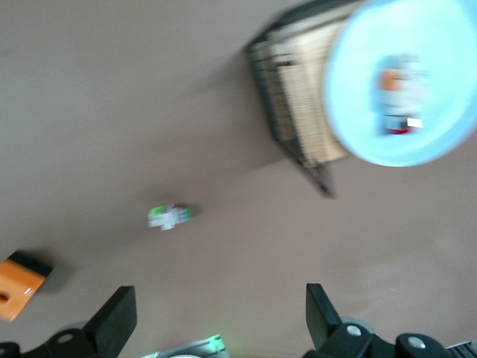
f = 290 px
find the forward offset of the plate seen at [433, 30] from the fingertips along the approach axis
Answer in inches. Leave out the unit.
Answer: 6.0
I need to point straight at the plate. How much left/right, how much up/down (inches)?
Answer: right by 8.3, up by 8.2
